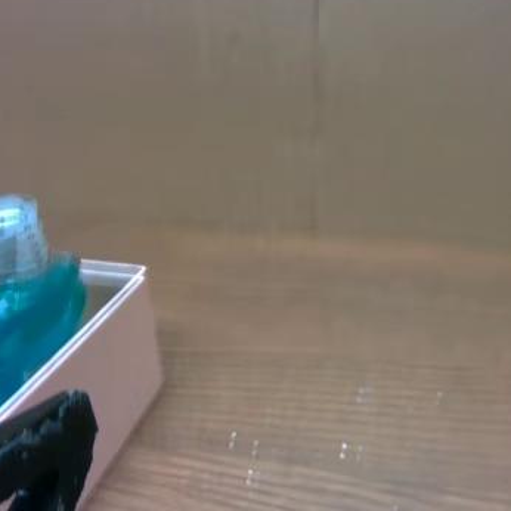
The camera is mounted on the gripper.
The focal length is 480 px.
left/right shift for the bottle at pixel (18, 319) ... 15 centimetres to the left.
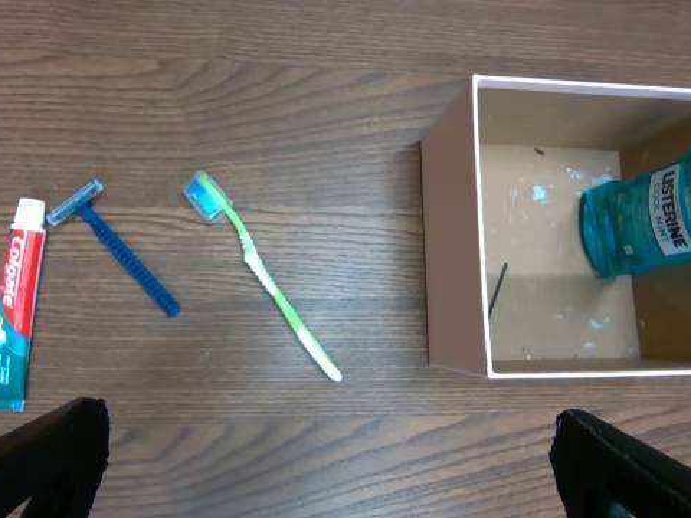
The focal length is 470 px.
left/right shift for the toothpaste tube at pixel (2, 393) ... 22 centimetres to the left.
